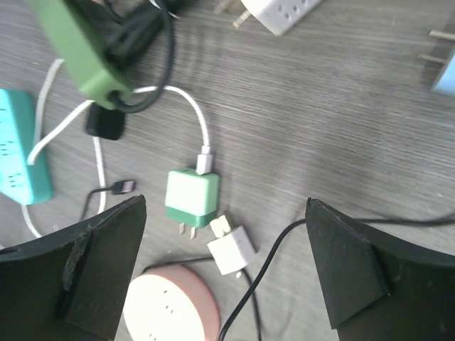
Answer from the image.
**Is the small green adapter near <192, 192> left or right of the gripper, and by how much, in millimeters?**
left by 28

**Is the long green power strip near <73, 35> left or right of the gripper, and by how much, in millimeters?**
left by 127

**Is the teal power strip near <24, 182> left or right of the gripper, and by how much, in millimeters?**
left by 254

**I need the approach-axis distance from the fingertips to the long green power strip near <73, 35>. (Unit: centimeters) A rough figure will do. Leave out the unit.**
15

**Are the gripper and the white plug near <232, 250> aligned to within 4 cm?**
nope

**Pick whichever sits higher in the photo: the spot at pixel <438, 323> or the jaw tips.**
the jaw tips

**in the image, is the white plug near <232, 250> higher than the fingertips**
nope

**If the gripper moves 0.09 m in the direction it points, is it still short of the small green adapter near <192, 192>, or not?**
nope

